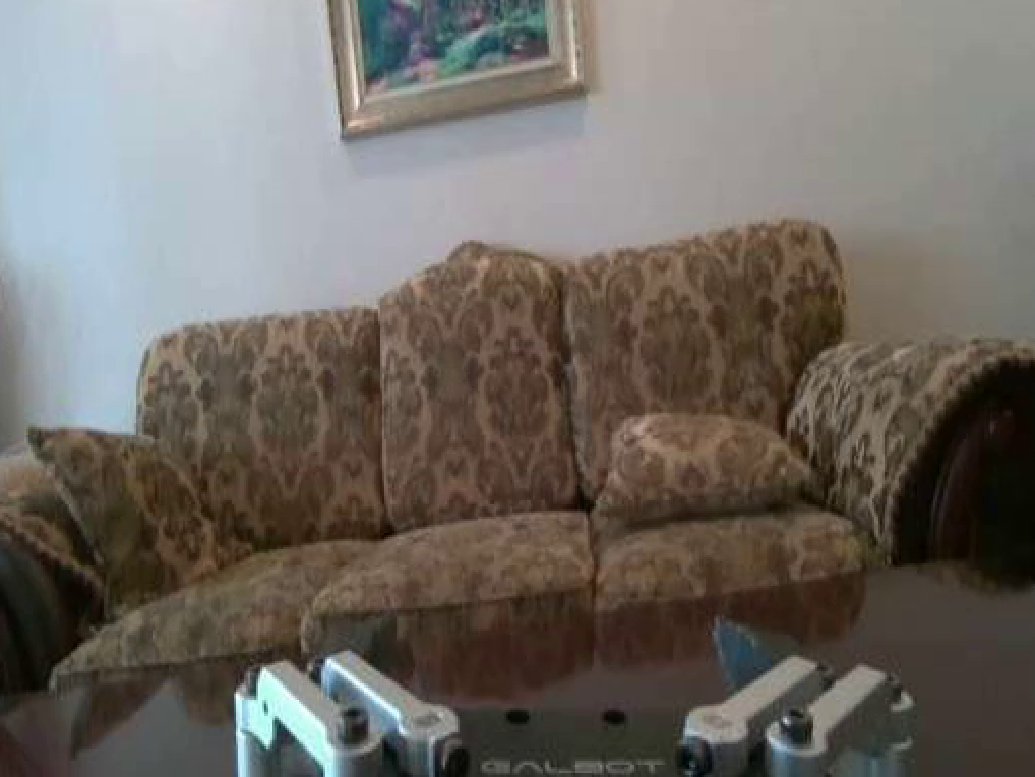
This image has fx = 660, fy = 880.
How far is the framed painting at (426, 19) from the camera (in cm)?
208.7
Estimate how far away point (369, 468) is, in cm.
183.5
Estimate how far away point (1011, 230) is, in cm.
195.1
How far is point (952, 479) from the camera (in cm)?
113.8
